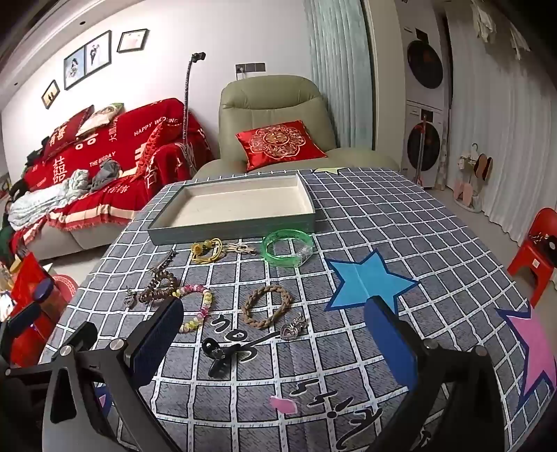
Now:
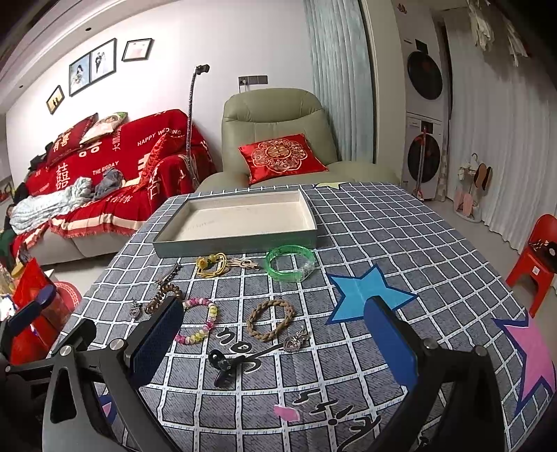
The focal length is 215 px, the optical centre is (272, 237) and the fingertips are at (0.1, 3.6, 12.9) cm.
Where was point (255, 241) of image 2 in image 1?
[252, 226]
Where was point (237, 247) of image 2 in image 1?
[233, 232]
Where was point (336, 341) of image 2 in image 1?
[335, 328]
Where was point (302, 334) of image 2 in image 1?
[299, 321]
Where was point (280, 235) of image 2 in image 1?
[277, 219]
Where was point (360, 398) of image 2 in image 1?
[361, 389]
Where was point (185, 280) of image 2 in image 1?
[179, 267]
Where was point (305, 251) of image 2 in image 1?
[303, 235]
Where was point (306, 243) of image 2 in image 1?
[304, 228]
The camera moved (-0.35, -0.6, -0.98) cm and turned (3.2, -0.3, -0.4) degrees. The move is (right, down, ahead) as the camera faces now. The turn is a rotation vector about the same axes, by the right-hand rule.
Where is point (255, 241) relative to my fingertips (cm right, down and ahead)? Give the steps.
Match in image 1: (252, 226)
Lens distortion: small
Corrected for the turn = (252, 226) rotated by (-3.2, 0.3, 0.4) degrees = (253, 238)
Disparity in y = 238 - 241 = -3 px, too small to triangulate
Estimated depth ~ 34.4 cm
Right of the camera = (x - centre x) * depth / focal length = (255 - 272) * 34.4 / 215 = -2.7 cm
Down from the camera = (y - centre y) * depth / focal length = (241 - 237) * 34.4 / 215 = 0.6 cm
From the fingertips = (right, down, depth) - fingertips = (-2.7, 0.6, 34.4) - (0.1, 3.6, 12.9) = (-2.8, -3.0, 21.5) cm
Between the fingers? no
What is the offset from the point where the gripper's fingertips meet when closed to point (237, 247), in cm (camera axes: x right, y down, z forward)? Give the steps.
Match in image 1: (233, 232)
Lens distortion: small
Corrected for the turn = (233, 232) rotated by (-3.2, 0.3, 0.4) degrees = (234, 244)
Disparity in x = 234 - 237 = -3 px, too small to triangulate
Estimated depth ~ 35.0 cm
Right of the camera = (x - centre x) * depth / focal length = (237 - 272) * 35.0 / 215 = -5.7 cm
Down from the camera = (y - centre y) * depth / focal length = (247 - 237) * 35.0 / 215 = 1.6 cm
From the fingertips = (right, down, depth) - fingertips = (-5.7, 1.6, 35.0) - (0.1, 3.6, 12.9) = (-5.8, -2.0, 22.1) cm
Between the fingers? no
